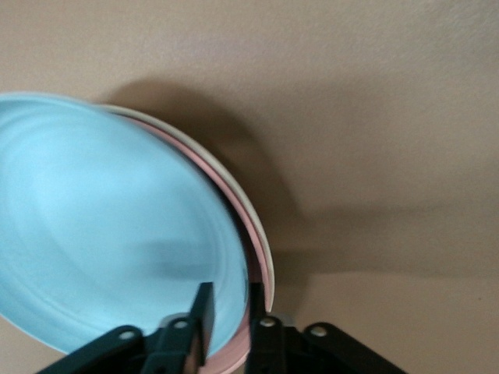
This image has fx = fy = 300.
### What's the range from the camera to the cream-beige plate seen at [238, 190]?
154 mm

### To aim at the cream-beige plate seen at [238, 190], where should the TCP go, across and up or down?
4 mm right, 59 mm up

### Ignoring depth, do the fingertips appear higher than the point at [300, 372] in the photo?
yes

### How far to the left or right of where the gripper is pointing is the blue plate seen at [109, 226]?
80 mm left

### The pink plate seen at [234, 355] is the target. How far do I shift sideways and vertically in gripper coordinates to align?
1 mm right, 43 mm down

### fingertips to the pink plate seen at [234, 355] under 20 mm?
no

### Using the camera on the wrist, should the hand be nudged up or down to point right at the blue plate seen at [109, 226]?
up

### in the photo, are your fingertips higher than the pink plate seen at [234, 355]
yes

